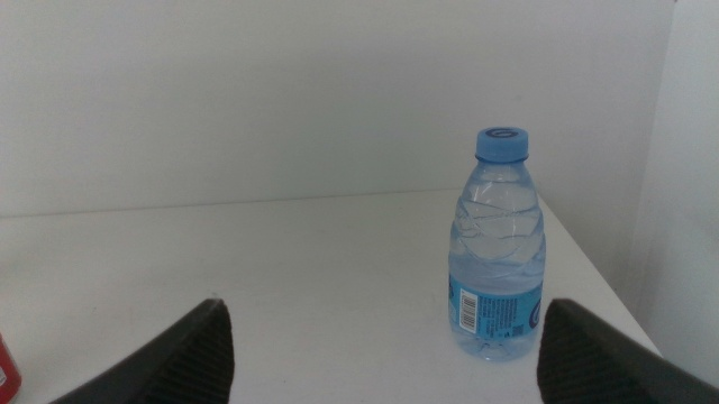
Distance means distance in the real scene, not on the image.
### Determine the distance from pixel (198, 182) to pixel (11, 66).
about 9 inches

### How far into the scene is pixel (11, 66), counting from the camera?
about 23 inches

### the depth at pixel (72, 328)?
about 16 inches

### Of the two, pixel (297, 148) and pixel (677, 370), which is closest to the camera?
pixel (677, 370)

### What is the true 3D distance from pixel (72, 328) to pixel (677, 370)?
about 18 inches

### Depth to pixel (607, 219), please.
about 27 inches

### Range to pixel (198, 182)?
about 25 inches

